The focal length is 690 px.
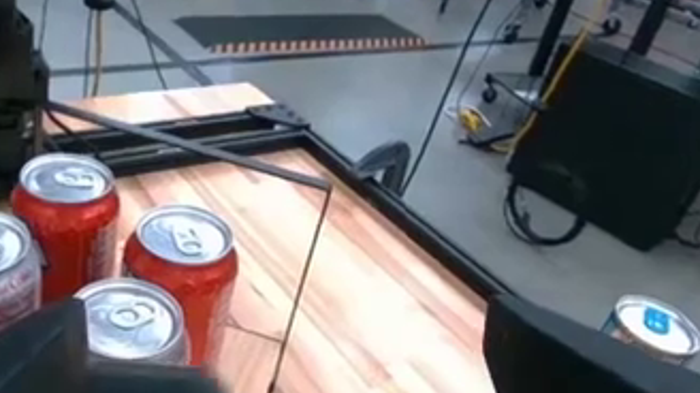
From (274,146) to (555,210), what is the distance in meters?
2.033

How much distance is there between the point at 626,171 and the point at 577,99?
11.73 inches

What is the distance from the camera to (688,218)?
284.1cm

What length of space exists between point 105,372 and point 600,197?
8.703 feet

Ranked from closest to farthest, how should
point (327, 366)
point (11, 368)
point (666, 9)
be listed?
point (11, 368) < point (327, 366) < point (666, 9)

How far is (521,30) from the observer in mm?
4462

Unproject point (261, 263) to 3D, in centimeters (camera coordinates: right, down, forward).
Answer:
(-8.5, 6.3, 64.9)

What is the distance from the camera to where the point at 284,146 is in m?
0.845

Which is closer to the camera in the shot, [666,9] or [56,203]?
[56,203]

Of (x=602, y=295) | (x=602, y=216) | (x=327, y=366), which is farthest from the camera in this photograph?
(x=602, y=216)

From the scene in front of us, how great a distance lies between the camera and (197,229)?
38.0 cm

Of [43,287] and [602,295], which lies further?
[602,295]

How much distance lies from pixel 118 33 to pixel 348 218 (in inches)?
112.89

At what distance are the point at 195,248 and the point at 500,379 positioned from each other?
0.282 metres

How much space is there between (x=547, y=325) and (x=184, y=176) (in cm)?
68.1

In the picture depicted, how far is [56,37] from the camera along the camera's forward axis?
2.957 m

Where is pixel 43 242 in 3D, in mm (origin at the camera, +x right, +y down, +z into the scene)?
(-175, 26, 373)

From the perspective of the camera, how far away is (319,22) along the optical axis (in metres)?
4.077

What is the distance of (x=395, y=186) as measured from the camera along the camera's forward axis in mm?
860

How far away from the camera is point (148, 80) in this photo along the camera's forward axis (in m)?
2.911

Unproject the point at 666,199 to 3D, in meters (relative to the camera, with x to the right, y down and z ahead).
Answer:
(1.047, 0.011, 2.541)

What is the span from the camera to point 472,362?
60.9 cm

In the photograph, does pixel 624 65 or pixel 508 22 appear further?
pixel 508 22
